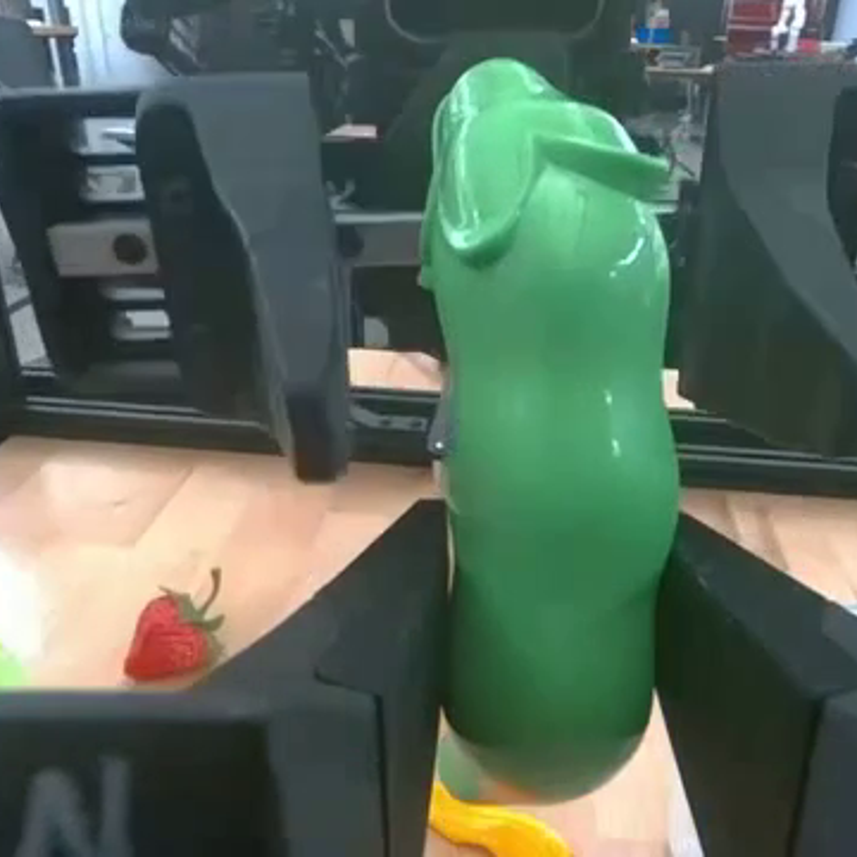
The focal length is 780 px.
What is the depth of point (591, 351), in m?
0.076
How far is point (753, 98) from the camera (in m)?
0.131
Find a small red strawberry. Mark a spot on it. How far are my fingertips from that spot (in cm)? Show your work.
Where the fingertips would meet: at (533, 552), depth ~ 10.9 cm
Small red strawberry: at (177, 646), depth ~ 32.3 cm
Forward = object depth - fingertip depth = 32.3 - 10.9 = 21.4 cm
Right of the fingertips ~ -12.8 cm
Down from the fingertips ~ 7.6 cm
Straight-line distance = sqrt(forward**2 + right**2 + down**2) = sqrt(21.4**2 + (-12.8)**2 + 7.6**2) = 26.1 cm
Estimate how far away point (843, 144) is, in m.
0.135
